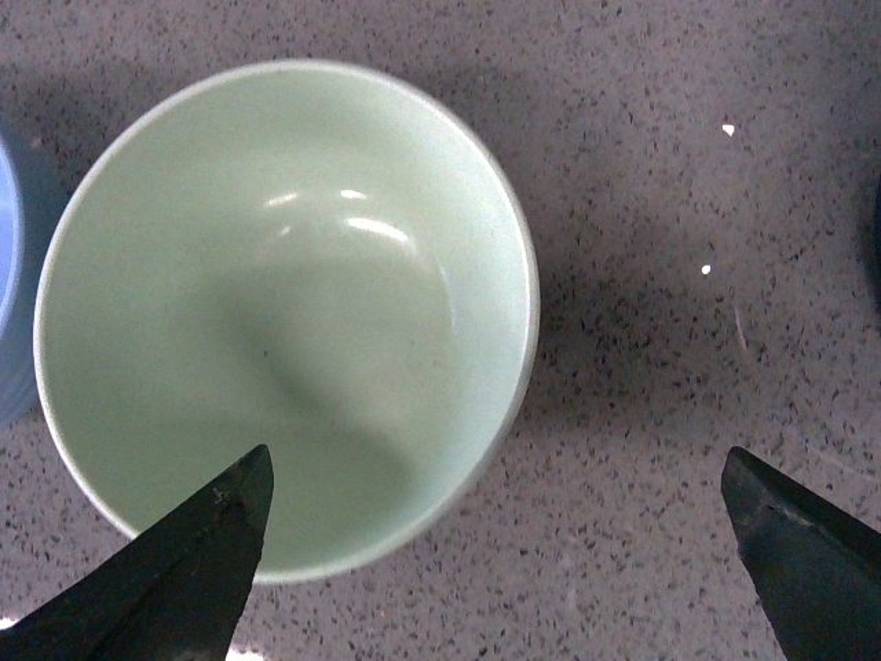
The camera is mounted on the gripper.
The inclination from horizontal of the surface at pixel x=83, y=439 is 68 deg.
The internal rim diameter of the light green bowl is 0.12m.
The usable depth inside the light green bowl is 0.06m.
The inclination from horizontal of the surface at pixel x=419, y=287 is 3 deg.
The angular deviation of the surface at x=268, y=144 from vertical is 13 deg.
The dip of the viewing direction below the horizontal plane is 79 deg.
